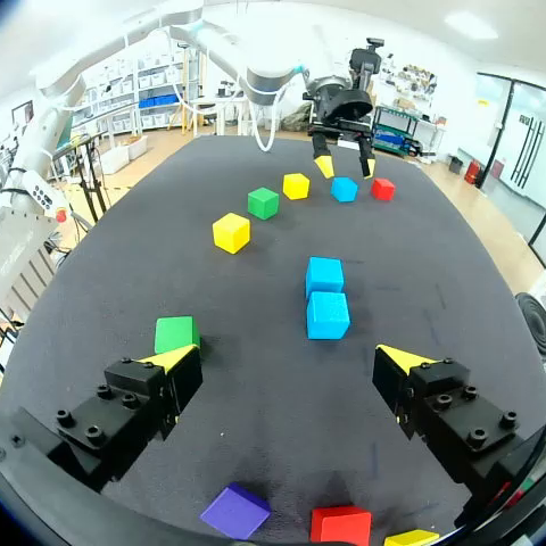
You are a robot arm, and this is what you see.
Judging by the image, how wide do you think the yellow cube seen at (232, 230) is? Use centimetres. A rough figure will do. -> 4
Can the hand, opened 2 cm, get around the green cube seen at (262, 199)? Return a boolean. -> false
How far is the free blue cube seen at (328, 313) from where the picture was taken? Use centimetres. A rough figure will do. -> 19
